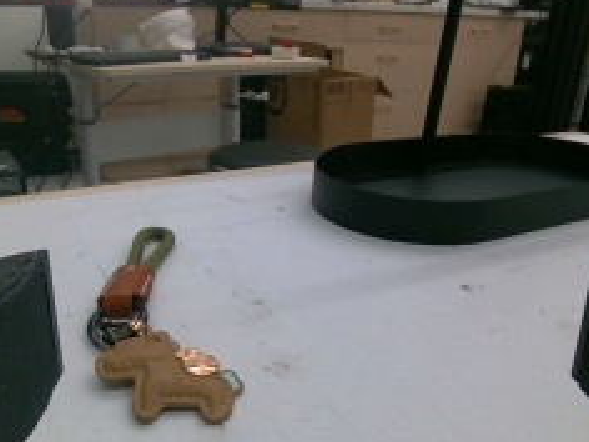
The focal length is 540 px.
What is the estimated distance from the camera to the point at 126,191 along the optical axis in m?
0.43

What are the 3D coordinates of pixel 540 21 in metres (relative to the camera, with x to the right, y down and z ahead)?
(1.503, -1.225, 3.467)

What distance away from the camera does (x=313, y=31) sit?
8.968 feet

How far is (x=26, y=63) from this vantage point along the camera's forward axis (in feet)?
9.11

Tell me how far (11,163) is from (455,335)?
1.64 meters

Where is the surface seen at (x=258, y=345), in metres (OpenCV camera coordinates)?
(-0.016, 0.055, 0.236)

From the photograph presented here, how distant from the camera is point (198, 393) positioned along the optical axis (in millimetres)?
196

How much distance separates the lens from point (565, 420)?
20.2cm

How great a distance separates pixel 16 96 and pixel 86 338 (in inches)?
101.29

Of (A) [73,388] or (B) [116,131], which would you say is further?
(B) [116,131]

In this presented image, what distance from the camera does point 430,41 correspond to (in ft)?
10.23

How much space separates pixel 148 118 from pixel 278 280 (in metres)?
1.76

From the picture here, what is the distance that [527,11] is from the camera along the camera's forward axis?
3.46 m

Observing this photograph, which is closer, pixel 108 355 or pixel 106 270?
pixel 108 355

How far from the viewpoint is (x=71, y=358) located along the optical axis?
219 mm

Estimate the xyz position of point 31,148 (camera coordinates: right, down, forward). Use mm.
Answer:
(-1259, -346, 2524)

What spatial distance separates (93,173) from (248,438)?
1756mm

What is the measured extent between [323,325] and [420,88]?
3.12 meters

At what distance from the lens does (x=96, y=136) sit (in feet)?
5.97

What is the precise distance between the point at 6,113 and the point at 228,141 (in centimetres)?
112.8

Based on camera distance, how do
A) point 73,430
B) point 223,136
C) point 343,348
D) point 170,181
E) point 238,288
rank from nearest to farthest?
point 73,430, point 343,348, point 238,288, point 170,181, point 223,136

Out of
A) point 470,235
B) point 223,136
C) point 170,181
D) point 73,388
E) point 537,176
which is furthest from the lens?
point 223,136

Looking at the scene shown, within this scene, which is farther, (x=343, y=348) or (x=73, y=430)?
(x=343, y=348)
